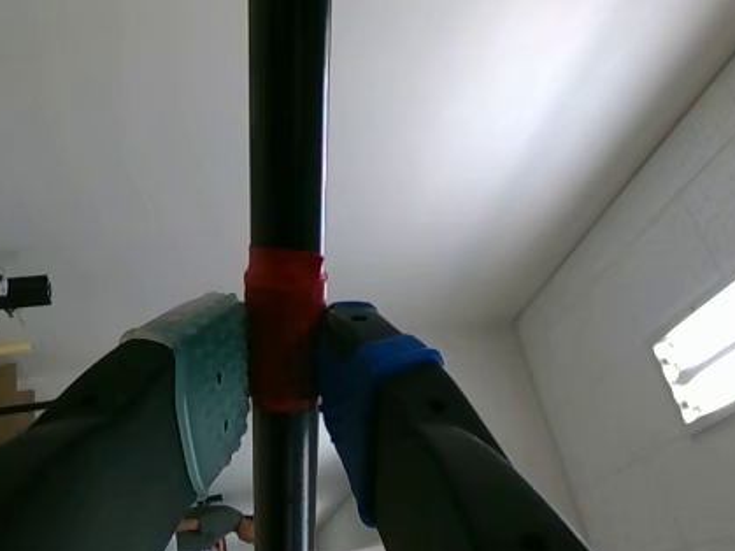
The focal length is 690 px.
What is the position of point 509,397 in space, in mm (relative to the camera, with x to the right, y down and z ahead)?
(592, 511, 2872)

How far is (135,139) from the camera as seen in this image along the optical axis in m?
1.632

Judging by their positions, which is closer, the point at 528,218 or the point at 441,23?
the point at 441,23

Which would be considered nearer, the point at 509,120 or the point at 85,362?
the point at 509,120

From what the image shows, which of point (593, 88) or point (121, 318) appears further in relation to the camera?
point (121, 318)

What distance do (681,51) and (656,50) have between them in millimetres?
76

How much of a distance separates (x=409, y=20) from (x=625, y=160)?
947 mm

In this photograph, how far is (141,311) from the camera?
2.292 meters

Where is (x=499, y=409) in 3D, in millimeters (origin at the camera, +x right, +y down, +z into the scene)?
(542, 556, 2838)

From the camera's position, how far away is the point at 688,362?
2.029m

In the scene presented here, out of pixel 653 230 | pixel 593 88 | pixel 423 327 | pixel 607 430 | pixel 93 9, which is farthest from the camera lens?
pixel 423 327

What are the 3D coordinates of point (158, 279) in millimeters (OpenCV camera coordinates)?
(-661, 14, 2156)

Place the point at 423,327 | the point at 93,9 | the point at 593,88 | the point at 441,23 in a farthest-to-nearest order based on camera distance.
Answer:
the point at 423,327 > the point at 593,88 > the point at 441,23 > the point at 93,9

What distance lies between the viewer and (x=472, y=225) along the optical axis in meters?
2.269

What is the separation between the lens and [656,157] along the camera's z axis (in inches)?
82.37

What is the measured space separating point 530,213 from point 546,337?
71.6 centimetres

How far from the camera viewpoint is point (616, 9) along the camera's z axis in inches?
62.64

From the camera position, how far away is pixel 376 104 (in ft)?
5.599

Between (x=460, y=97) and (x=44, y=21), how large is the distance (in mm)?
955

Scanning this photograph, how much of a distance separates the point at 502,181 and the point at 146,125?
3.429 feet

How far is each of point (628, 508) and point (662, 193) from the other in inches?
42.61

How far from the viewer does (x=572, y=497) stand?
2681mm

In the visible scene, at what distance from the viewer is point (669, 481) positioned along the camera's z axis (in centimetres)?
214.8
